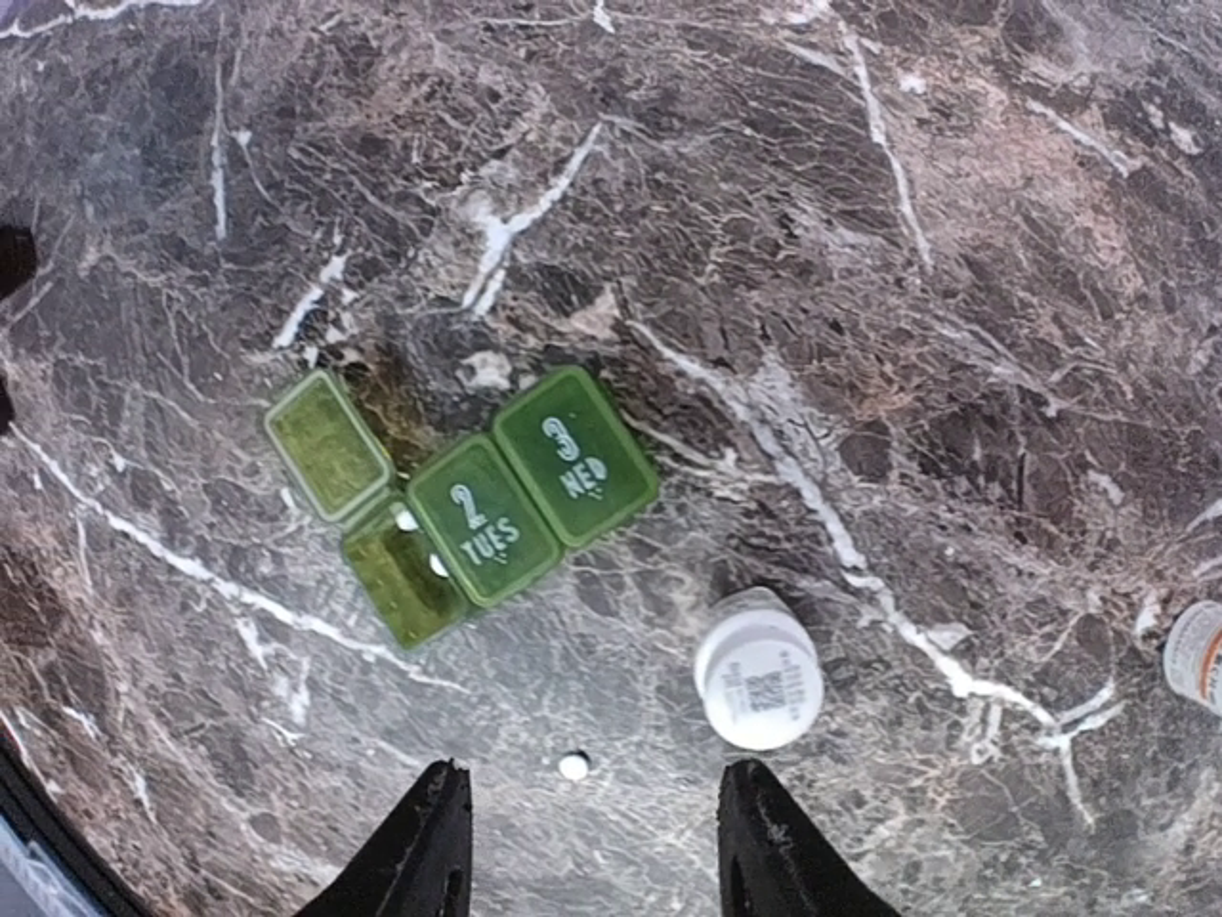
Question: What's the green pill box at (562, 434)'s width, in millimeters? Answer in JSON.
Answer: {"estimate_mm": 28}

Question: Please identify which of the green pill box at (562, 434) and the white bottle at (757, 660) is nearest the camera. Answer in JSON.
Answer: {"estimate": "white bottle"}

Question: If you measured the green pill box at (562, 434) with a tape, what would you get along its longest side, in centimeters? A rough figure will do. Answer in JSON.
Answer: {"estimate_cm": 4}

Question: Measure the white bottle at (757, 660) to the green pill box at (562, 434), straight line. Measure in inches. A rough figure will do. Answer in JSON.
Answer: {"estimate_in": 3}

